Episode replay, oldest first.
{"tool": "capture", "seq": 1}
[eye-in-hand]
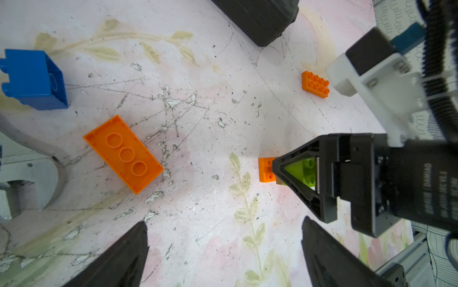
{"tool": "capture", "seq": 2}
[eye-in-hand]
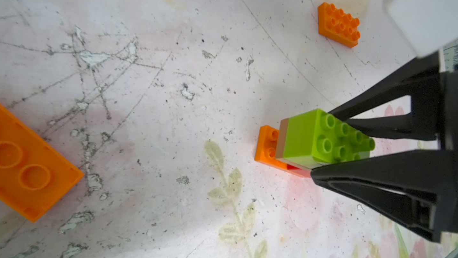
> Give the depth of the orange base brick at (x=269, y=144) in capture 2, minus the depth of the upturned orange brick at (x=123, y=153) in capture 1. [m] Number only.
0.052
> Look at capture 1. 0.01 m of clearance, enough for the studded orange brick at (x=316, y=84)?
no
